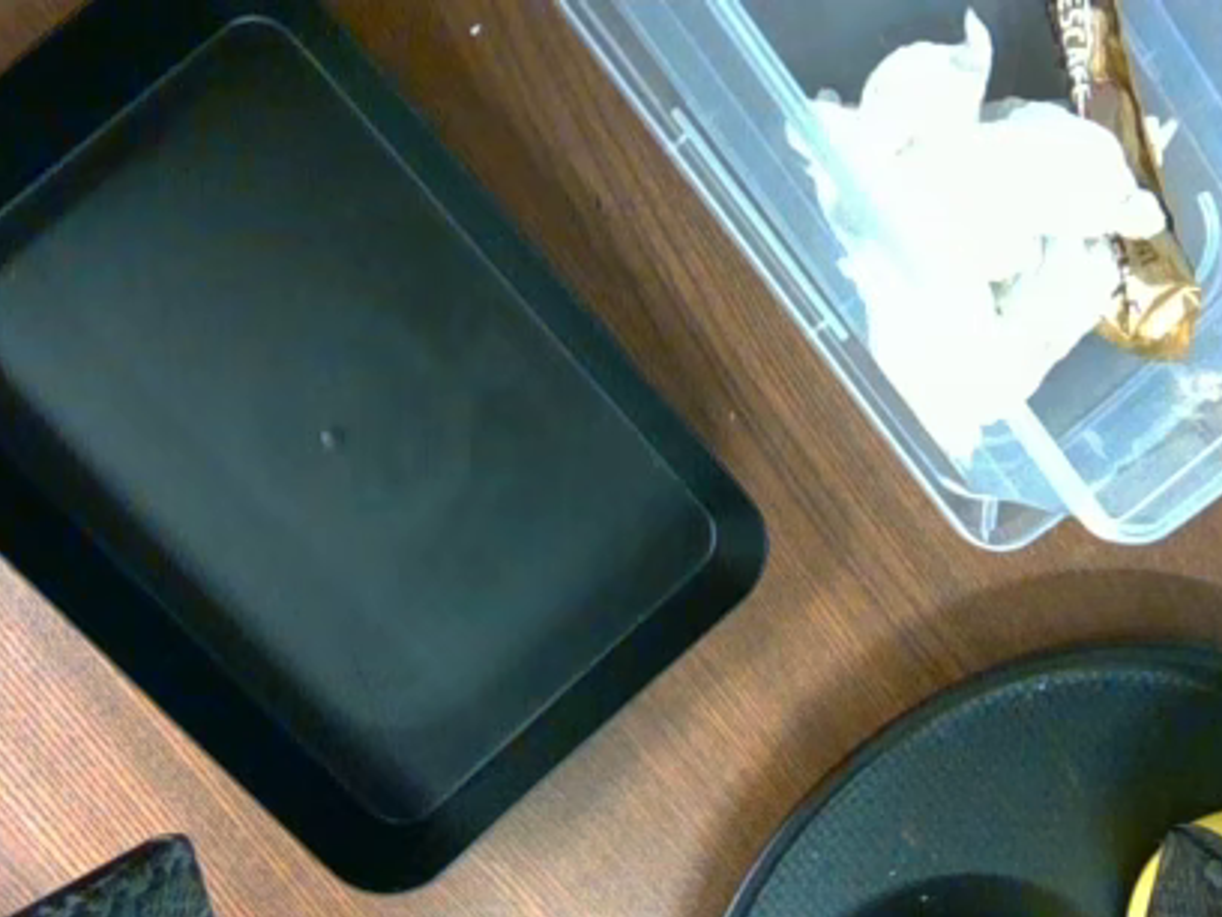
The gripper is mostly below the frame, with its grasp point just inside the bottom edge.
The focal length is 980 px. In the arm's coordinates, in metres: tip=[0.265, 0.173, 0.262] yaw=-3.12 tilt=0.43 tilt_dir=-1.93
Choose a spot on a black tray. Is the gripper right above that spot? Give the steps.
Black tray: pixel (184, 313)
Going straight down, the gripper lands at: (560, 591)
Offset right in the picture ≈ -0.130 m
Offset up in the picture ≈ 0.098 m
Picture right, in the arm's axes = (cos(yaw), sin(yaw)) = (cos(-3.12), sin(-3.12)) = (-1.000, -0.022)
Picture up, in the arm's axes = (-sin(yaw), cos(yaw)) = (0.022, -1.000)
Move = offset right · picture right + offset up · picture up = -0.130 · (-1.000, -0.022) + 0.098 · (0.022, -1.000) = (0.132, -0.095) m
Goal = tip + move = (0.265, 0.173) + (0.132, -0.095) = (0.397, 0.078) m
Length of the move = √(0.132² + (-0.095)²) = 0.163 m
Lined up (within 0.02 m)? 0.163 ≥ 0.02, so no
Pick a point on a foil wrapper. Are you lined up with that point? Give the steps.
Foil wrapper: pixel (1148, 325)
Going straight down, the gripper lands at: (560, 591)
Offset right in the picture ≈ 0.219 m
Offset up in the picture ≈ 0.103 m
Picture right, in the arm's axes = (cos(yaw), sin(yaw)) = (cos(-3.12), sin(-3.12)) = (-1.000, -0.022)
Picture up, in the arm's axes = (-sin(yaw), cos(yaw)) = (0.022, -1.000)
Move = offset right · picture right + offset up · picture up = 0.219 · (-1.000, -0.022) + 0.103 · (0.022, -1.000) = (-0.217, -0.108) m
Goal = tip + move = (0.265, 0.173) + (-0.217, -0.108) = (0.048, 0.065) m
Length of the move = √((-0.217)² + (-0.108)²) = 0.242 m
Lined up (within 0.02 m)? 0.242 ≥ 0.02, so no
